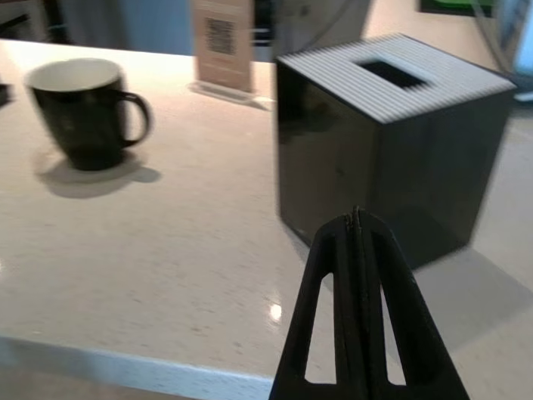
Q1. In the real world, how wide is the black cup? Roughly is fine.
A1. 87 mm.

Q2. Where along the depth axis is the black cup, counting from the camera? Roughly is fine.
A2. 470 mm.

